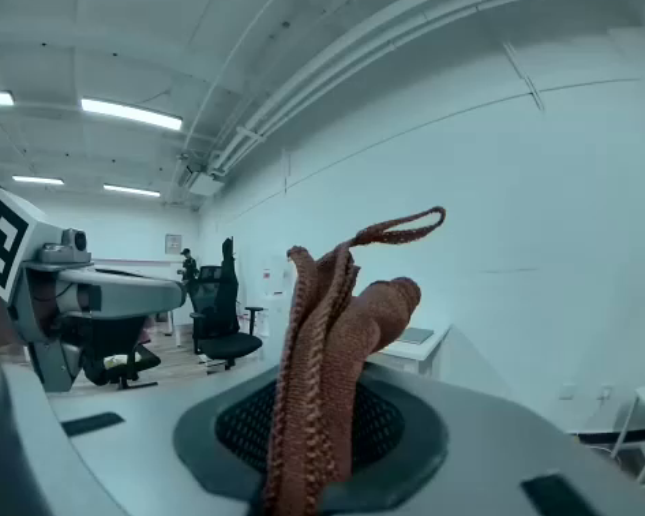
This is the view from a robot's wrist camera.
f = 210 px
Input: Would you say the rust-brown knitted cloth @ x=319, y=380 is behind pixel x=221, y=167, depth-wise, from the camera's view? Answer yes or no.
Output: no
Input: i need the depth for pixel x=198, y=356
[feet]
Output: About 7.6 ft from the camera.
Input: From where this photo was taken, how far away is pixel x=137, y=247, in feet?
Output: Close to 14.0 ft.
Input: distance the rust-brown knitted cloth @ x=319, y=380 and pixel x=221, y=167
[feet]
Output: It's about 11.9 ft.
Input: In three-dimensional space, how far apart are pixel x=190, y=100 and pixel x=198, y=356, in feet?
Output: Straight line: 11.2 ft.
